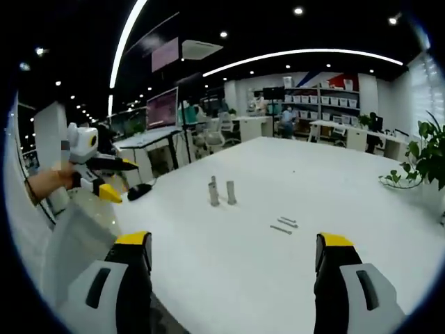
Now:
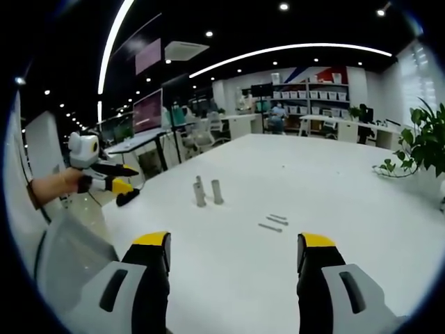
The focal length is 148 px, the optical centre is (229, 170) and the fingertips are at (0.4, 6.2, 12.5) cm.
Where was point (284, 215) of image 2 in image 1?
[294, 218]
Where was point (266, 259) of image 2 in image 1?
[278, 260]
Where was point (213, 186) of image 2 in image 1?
[227, 186]
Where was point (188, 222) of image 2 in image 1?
[201, 220]
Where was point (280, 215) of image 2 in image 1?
[291, 218]
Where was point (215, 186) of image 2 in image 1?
[229, 187]
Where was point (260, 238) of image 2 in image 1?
[271, 239]
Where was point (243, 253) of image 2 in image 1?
[255, 253]
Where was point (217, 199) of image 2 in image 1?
[231, 199]
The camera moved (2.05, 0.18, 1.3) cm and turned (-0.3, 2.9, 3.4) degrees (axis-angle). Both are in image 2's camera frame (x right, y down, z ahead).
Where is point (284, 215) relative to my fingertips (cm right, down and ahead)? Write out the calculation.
Match in image 1: (294, 218)
Lens distortion: too large to triangulate
Estimated depth ≈ 31.2 cm
Right of the camera ≈ 12.7 cm
Down from the camera ≈ 10.4 cm
Offset = (right, down, depth) − fingertips = (12.7, 10.4, 31.2) − (0.4, 6.2, 12.5) = (12.3, 4.2, 18.7) cm
Between the fingers? no
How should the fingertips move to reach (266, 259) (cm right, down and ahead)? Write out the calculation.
Match in image 1: (278, 260)
Lens distortion: too large to triangulate
Estimated depth ≈ 21.5 cm
Right of the camera ≈ 6.4 cm
Down from the camera ≈ 15.5 cm
Offset = (right, down, depth) − fingertips = (6.4, 15.5, 21.5) − (0.4, 6.2, 12.5) = (6.0, 9.3, 9.0) cm
Between the fingers? no
